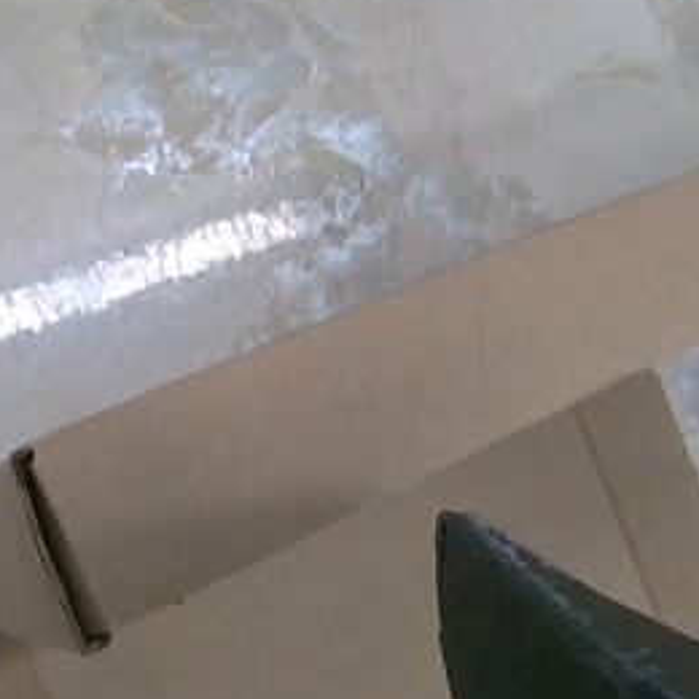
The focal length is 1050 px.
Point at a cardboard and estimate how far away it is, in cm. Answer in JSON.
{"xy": [149, 501], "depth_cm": 15.6}
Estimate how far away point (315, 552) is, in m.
0.30
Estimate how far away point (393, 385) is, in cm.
17.0
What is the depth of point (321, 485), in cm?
16.3
